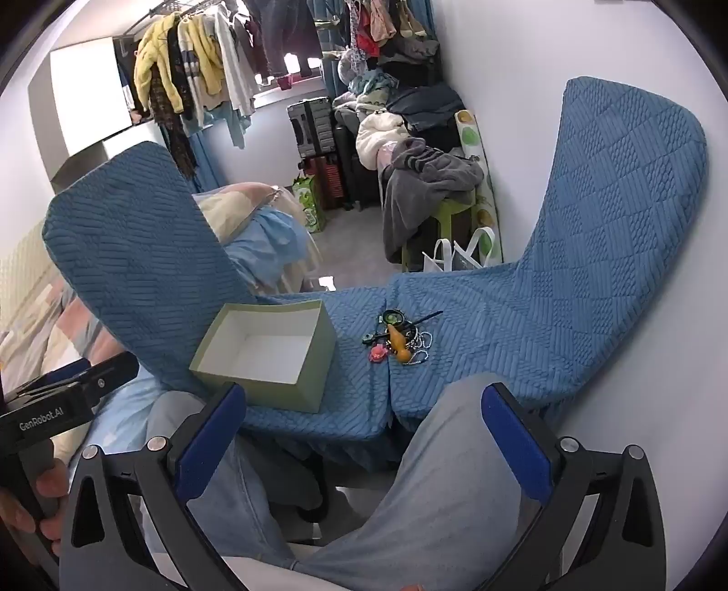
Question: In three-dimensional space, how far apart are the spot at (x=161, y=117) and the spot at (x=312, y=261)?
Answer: Best guess: 1296 mm.

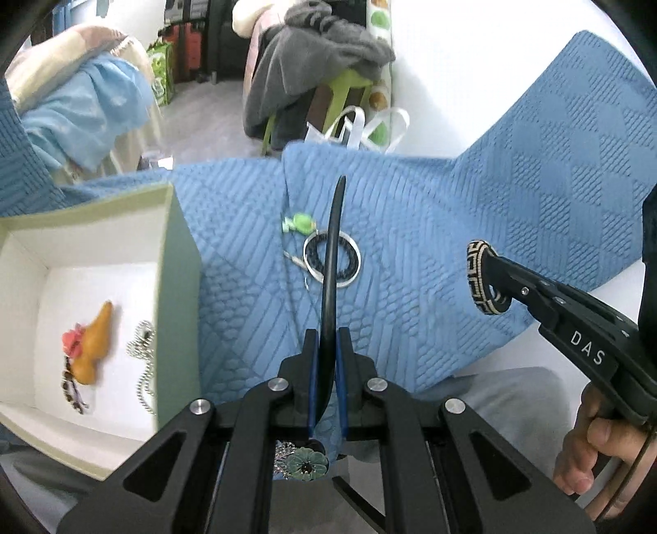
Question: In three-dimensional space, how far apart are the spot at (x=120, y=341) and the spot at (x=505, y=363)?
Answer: Best guess: 654 mm.

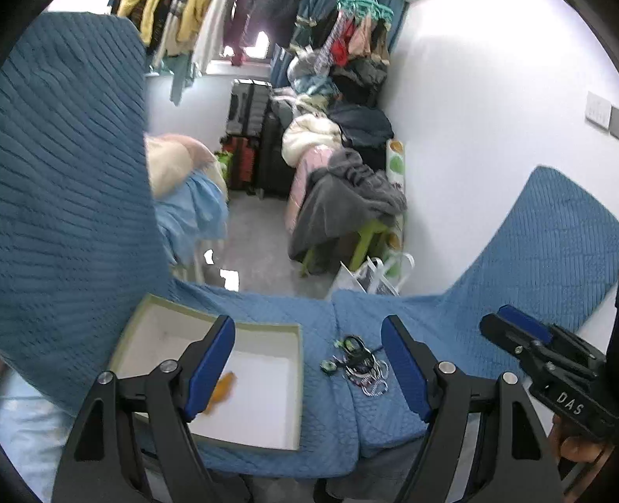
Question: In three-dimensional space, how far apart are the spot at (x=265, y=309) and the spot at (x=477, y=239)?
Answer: Best guess: 660 mm.

